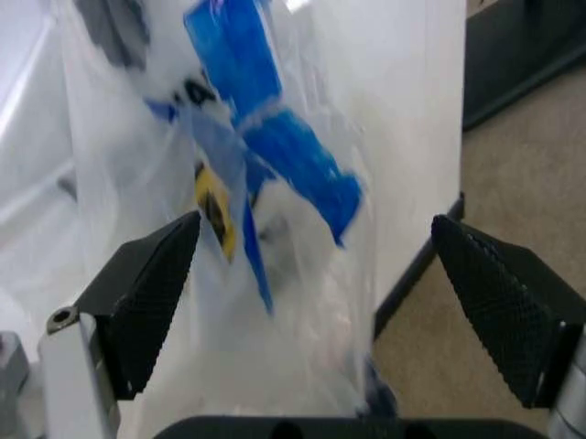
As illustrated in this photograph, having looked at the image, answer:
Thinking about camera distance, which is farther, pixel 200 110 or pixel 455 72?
pixel 455 72

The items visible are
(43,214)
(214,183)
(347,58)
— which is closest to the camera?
(43,214)

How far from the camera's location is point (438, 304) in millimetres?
621

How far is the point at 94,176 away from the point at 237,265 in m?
0.15

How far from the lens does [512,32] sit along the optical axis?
1.03m

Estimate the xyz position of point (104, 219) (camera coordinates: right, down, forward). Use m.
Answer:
(-0.151, -0.001, 0.239)

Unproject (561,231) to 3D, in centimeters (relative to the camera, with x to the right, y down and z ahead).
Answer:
(56.7, 1.7, 61.8)

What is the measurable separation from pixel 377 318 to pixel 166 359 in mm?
435

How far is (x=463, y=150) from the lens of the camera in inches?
33.83

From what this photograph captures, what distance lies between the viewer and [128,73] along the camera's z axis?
0.22m

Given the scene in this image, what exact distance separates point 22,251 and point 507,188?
89.7 cm

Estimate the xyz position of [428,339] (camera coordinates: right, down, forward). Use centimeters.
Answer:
(27.0, 17.6, 58.4)

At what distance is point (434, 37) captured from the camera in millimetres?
474

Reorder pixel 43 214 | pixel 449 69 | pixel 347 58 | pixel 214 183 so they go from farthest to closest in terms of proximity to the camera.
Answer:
pixel 449 69 → pixel 347 58 → pixel 214 183 → pixel 43 214

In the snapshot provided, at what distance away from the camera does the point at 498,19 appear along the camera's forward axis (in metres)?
1.12

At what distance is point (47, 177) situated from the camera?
0.698 feet

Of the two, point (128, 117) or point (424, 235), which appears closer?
point (128, 117)

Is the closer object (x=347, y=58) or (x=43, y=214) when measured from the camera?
(x=43, y=214)

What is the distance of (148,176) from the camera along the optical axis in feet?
0.81

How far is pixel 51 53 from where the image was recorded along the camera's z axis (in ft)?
0.65

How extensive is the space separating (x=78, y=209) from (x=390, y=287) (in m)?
0.54

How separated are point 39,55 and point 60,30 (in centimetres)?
1.9

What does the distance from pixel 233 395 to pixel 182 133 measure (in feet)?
0.80
